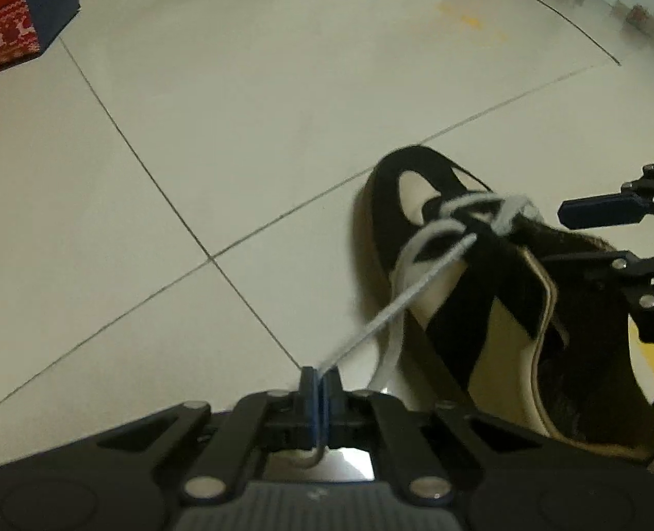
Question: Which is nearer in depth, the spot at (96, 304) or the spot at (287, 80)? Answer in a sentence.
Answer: The spot at (96, 304) is nearer.

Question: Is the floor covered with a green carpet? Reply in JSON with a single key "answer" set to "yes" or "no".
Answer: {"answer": "no"}

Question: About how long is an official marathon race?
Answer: An official marathon is about 42.2 kilometres long.

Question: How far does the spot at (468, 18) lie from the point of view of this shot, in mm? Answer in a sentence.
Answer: That's 567 millimetres.

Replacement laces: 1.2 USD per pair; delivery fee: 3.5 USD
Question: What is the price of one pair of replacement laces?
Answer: One pair of replacement laces costs 1.2 USD.

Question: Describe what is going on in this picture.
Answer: A black gripper at the bottom of the view is holding the end of a pale lace from a black-and-cream sneaker on a light tiled floor. Another dark gripper reaches in from the right beside the shoe's opening. Part of a red and dark blue object shows in the top left corner.

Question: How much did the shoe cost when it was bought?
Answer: The photo doesn't show what the shoe cost, so I can't tell.

